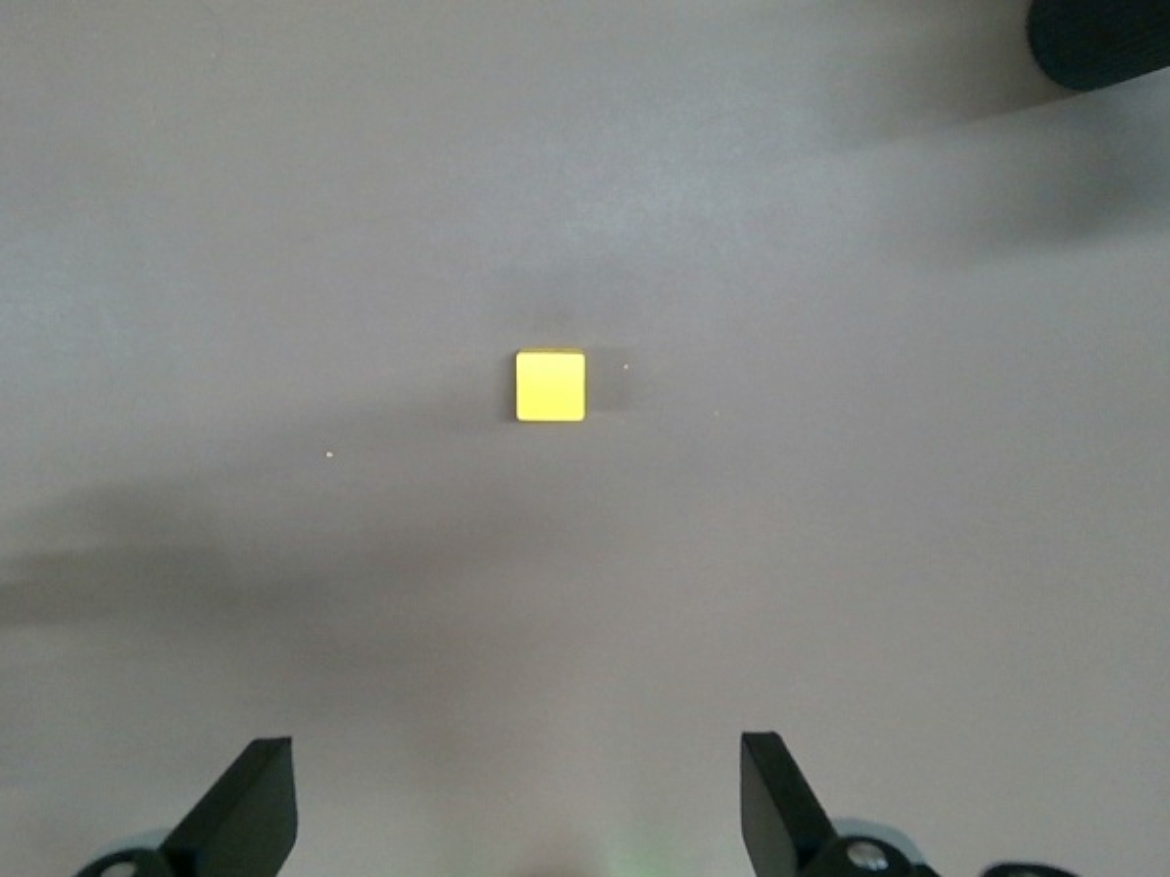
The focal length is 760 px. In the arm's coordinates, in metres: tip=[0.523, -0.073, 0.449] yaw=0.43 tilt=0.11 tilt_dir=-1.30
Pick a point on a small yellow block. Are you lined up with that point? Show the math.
Small yellow block: at (548, 372)
Where the gripper would land: (558, 418)
Error right in the image ≈ -0.005 m
Error up in the image ≈ 0.041 m
Image right, in the arm's axes = (cos(yaw), sin(yaw)) = (cos(0.43), sin(0.43)) = (0.909, 0.417)
Image up, in the arm's axes = (-sin(yaw), cos(yaw)) = (-0.417, 0.909)
Move = error right · image right + error up · image up = -0.005 · (0.909, 0.417) + 0.041 · (-0.417, 0.909) = (-0.022, 0.035) m
Goal = tip + move = (0.523, -0.073) + (-0.022, 0.035) = (0.501, -0.038) m
Length of the move = √((-0.022)² + 0.035²) = 0.041 m
Lined up (within 0.02 m)? 0.041 ≥ 0.02, so no
